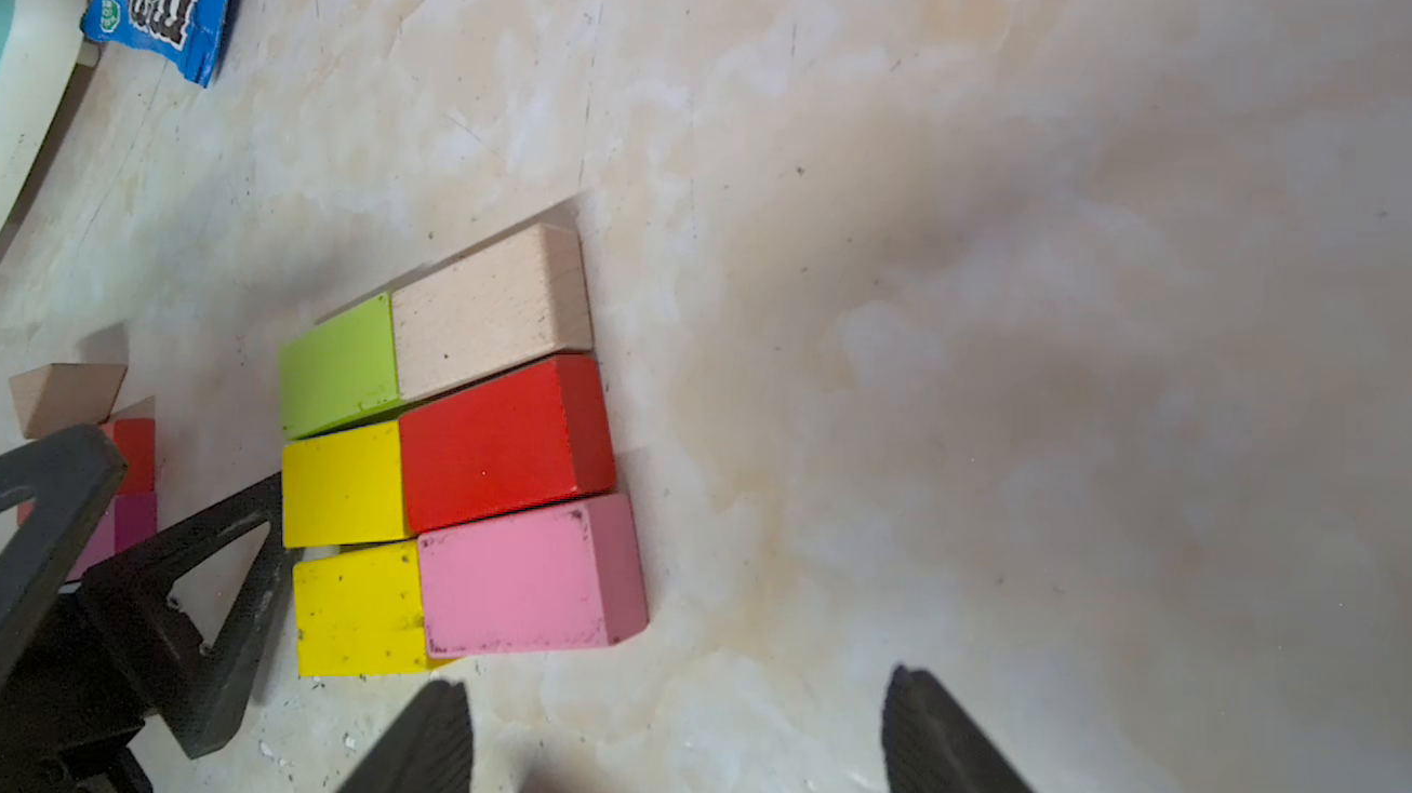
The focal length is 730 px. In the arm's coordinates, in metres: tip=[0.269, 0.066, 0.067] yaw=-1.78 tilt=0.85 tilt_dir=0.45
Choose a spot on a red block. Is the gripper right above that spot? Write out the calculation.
Red block: pixel (503, 442)
Spot straight below the gripper: (846, 625)
Error right in the image ≈ -0.080 m
Error up in the image ≈ 0.032 m
Image right, in the arm's axes = (cos(yaw), sin(yaw)) = (cos(-1.78), sin(-1.78)) = (-0.208, -0.978)
Image up, in the arm's axes = (-sin(yaw), cos(yaw)) = (0.978, -0.208)
Move = error right · image right + error up · image up = -0.080 · (-0.208, -0.978) + 0.032 · (0.978, -0.208) = (0.048, 0.072) m
New position = tip + move = (0.269, 0.066) + (0.048, 0.072) = (0.317, 0.138) m
Length of the move = √(0.048² + 0.072²) = 0.087 m
Lined up (within 0.02 m)? 0.087 ≥ 0.02, so no
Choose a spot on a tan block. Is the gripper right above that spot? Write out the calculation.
Tan block: pixel (491, 307)
Spot straight below the gripper: (846, 625)
Error right in the image ≈ -0.087 m
Error up in the image ≈ 0.064 m
Image right, in the arm's axes = (cos(yaw), sin(yaw)) = (cos(-1.78), sin(-1.78)) = (-0.208, -0.978)
Image up, in the arm's axes = (-sin(yaw), cos(yaw)) = (0.978, -0.208)
Move = error right · image right + error up · image up = -0.087 · (-0.208, -0.978) + 0.064 · (0.978, -0.208) = (0.081, 0.072) m
New position = tip + move = (0.269, 0.066) + (0.081, 0.072) = (0.350, 0.138) m
Length of the move = √(0.081² + 0.072²) = 0.108 m
Lined up (within 0.02 m)? 0.108 ≥ 0.02, so no
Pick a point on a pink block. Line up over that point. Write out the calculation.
Pink block: pixel (525, 577)
Spot straight below the gripper: (846, 625)
Error right in the image ≈ -0.072 m
Error up in the image ≈ 0.003 m
Image right, in the arm's axes = (cos(yaw), sin(yaw)) = (cos(-1.78), sin(-1.78)) = (-0.208, -0.978)
Image up, in the arm's axes = (-sin(yaw), cos(yaw)) = (0.978, -0.208)
Move = error right · image right + error up · image up = -0.072 · (-0.208, -0.978) + 0.003 · (0.978, -0.208) = (0.018, 0.070) m
New position = tip + move = (0.269, 0.066) + (0.018, 0.070) = (0.287, 0.136) m
Length of the move = √(0.018² + 0.070²) = 0.072 m
Lined up to begin with (within 0.02 m)? 0.072 ≥ 0.02, so no
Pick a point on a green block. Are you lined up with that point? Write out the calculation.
Green block: pixel (340, 364)
Spot straight below the gripper: (846, 625)
Error right in the image ≈ -0.152 m
Error up in the image ≈ 0.054 m
Image right, in the arm's axes = (cos(yaw), sin(yaw)) = (cos(-1.78), sin(-1.78)) = (-0.208, -0.978)
Image up, in the arm's axes = (-sin(yaw), cos(yaw)) = (0.978, -0.208)
Move = error right · image right + error up · image up = -0.152 · (-0.208, -0.978) + 0.054 · (0.978, -0.208) = (0.084, 0.137) m
New position = tip + move = (0.269, 0.066) + (0.084, 0.137) = (0.353, 0.203) m
Length of the move = √(0.084² + 0.137²) = 0.161 m
Lined up (within 0.02 m)? 0.161 ≥ 0.02, so no
